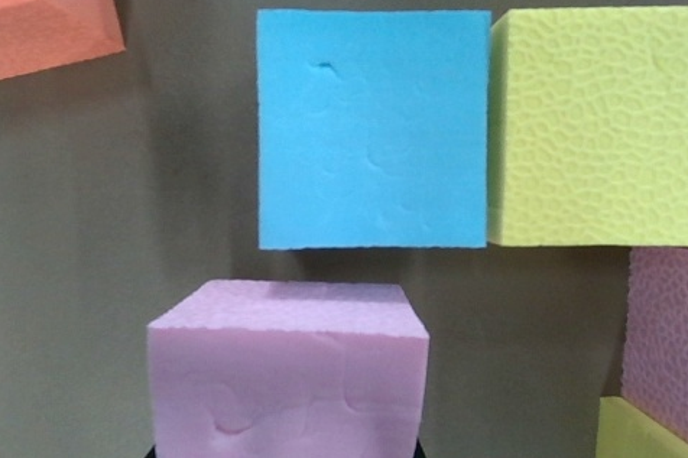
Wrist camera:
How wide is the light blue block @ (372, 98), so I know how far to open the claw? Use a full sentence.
The true width of the light blue block @ (372, 98) is 5.6 centimeters.
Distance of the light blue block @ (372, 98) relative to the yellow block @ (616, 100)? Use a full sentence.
In the real scene, the yellow block @ (616, 100) and the light blue block @ (372, 98) are separated by 6.0 centimeters, point to point.
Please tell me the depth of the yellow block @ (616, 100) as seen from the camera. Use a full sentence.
The range from the camera to the yellow block @ (616, 100) is 13.7 centimeters.
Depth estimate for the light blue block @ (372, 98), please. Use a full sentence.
Looking through the camera, the light blue block @ (372, 98) is about 13.9 centimeters away.
